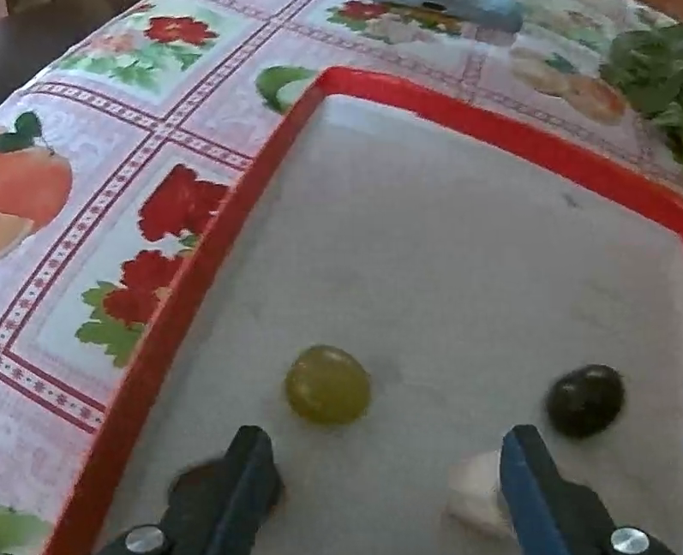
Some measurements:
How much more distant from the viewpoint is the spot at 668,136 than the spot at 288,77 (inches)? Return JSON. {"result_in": 1.7}
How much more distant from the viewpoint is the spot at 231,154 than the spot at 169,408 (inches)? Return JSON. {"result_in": 2.8}
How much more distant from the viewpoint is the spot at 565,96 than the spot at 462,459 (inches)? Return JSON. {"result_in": 5.8}
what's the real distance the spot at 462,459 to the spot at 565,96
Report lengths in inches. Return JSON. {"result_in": 9.9}
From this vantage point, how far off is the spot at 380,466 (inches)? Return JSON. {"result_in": 5.9}
